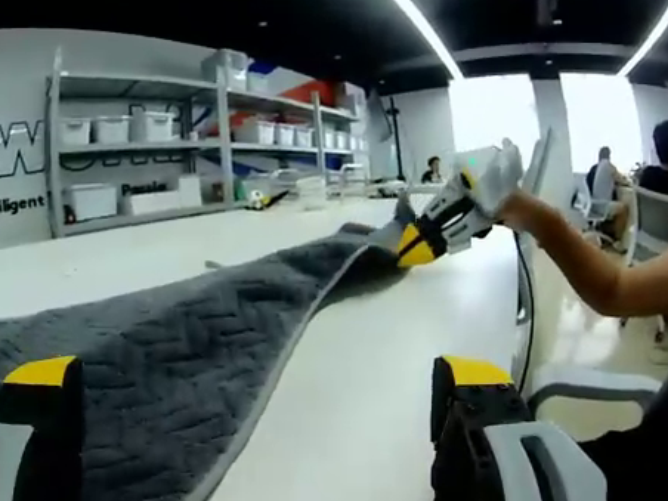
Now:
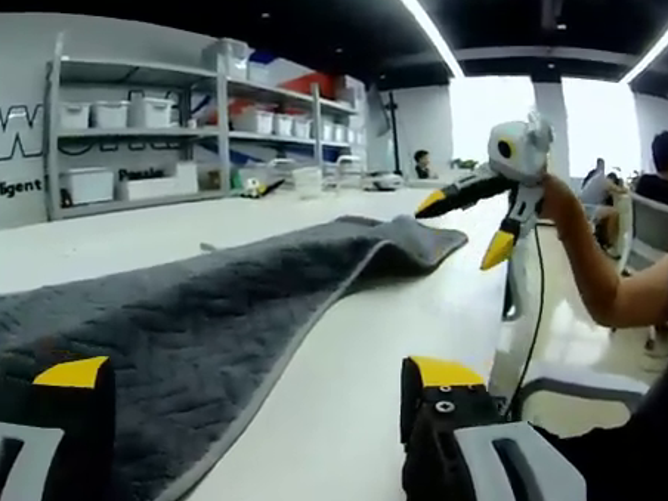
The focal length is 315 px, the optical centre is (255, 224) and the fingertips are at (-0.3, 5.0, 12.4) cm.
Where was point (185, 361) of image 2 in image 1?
[184, 379]
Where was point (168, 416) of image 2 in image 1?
[174, 433]
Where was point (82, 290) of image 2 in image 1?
[84, 314]
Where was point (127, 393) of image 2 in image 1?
[130, 414]
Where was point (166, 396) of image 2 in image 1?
[168, 415]
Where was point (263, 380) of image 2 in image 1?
[259, 393]
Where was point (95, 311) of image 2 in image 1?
[96, 336]
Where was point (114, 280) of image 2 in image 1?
[117, 302]
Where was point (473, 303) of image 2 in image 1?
[483, 305]
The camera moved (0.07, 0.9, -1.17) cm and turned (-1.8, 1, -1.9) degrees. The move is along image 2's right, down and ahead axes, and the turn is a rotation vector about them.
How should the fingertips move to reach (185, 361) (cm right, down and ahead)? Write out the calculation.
Match in image 1: (184, 379)
Lens distortion: too large to triangulate
Estimated depth ≈ 17.2 cm
Right of the camera ≈ -4.2 cm
Down from the camera ≈ 8.2 cm
Offset = (right, down, depth) − fingertips = (-4.2, 8.2, 17.2) − (-0.3, 5.0, 12.4) = (-3.9, 3.2, 4.8) cm
Between the fingers? no
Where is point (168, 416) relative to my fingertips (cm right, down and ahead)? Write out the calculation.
Match in image 1: (174, 433)
Lens distortion: too large to triangulate
Estimated depth ≈ 12.4 cm
Right of the camera ≈ -4.1 cm
Down from the camera ≈ 9.0 cm
Offset = (right, down, depth) − fingertips = (-4.1, 9.0, 12.4) − (-0.3, 5.0, 12.4) = (-3.8, 4.0, 0.0) cm
Between the fingers? no
